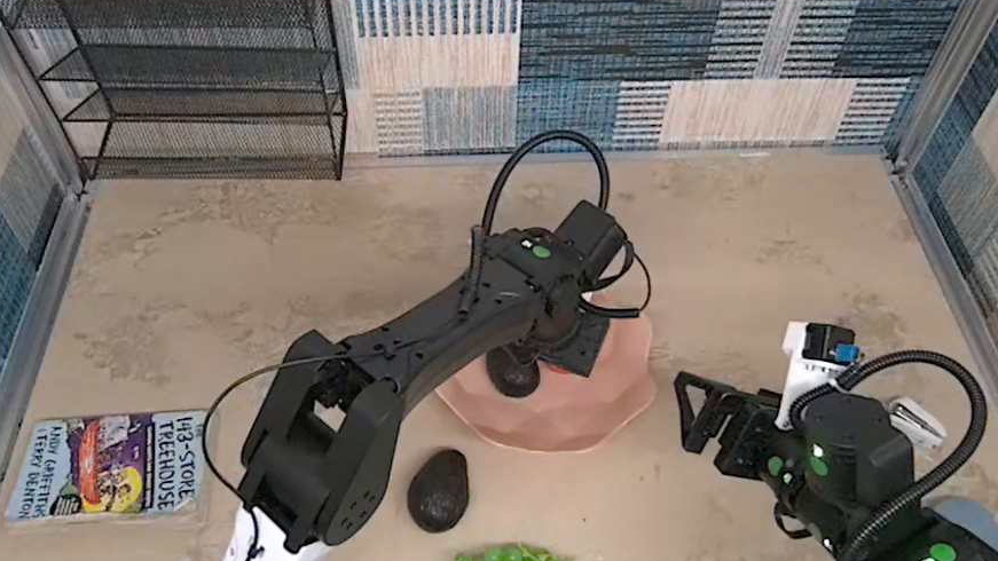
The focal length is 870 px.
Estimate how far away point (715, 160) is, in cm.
124.1
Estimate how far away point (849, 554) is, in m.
0.592
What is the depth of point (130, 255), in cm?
113.7
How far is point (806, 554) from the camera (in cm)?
87.9
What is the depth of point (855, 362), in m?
0.684
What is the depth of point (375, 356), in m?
0.608
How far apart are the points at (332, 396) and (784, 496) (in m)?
0.365
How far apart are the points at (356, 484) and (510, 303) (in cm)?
19.0
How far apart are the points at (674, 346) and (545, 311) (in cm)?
34.4
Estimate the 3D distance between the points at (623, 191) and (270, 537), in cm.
73.9
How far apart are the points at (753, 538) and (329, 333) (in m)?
0.523
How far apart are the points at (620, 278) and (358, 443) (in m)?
0.365
